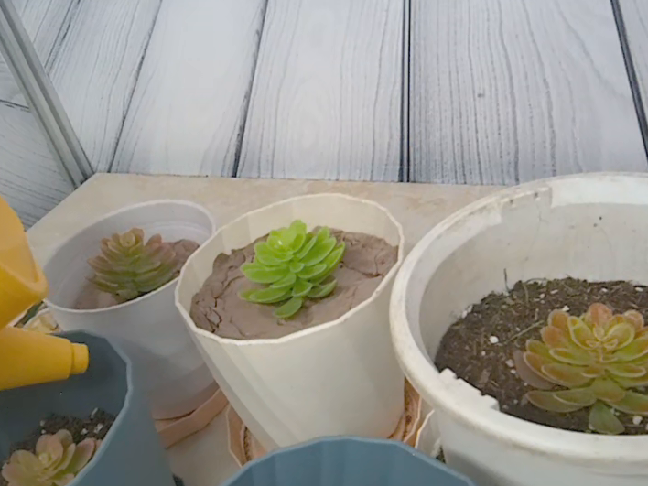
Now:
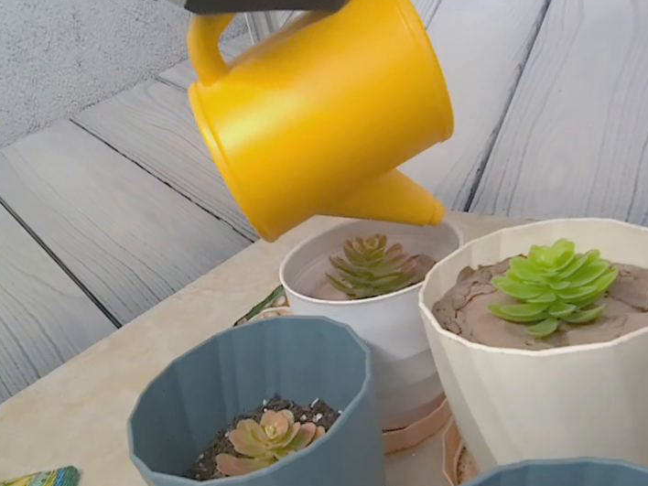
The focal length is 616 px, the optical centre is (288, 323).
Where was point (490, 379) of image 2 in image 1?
[245, 368]
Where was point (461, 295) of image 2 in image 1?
[219, 281]
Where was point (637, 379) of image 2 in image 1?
[367, 346]
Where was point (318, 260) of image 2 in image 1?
[77, 263]
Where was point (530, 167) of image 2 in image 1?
[284, 129]
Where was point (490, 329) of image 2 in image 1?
[246, 313]
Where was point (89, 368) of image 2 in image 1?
out of view
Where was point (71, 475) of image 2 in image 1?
out of view
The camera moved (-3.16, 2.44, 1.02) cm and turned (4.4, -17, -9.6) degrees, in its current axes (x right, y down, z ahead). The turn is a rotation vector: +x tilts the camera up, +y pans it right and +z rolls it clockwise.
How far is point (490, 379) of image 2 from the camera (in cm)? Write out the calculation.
Same point in image 1: (245, 368)
Lens distortion: small
With the camera's turn undone = (245, 368) rotated by (-4.4, 17, 9.6) degrees = (419, 425)
Disparity in x = 419 − 490 = -71 px
Pixels from centre = 419 − 288 = 131 px
Depth = (focal length × move right − pixels from centre × move ahead) / disparity = (616 × (-3.16) − 131 × 1.02) / (-71) = (-1946.56 − 133.62) / (-71) = -2080.18 / (-71) = 29.3 cm
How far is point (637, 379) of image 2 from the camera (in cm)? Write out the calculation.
Same point in image 1: (367, 346)
Lens distortion: small
With the camera's turn undone = (367, 346) rotated by (-4.4, 17, 9.6) degrees = (557, 428)
Disparity in x = 557 − 637 = -80 px
Pixels from centre = 557 − 288 = 269 px
Depth = (focal length × move right − pixels from centre × move ahead) / disparity = (616 × (-3.16) − 269 × 1.02) / (-80) = (-1946.56 − 274.38) / (-80) = -2220.94 / (-80) = 27.8 cm
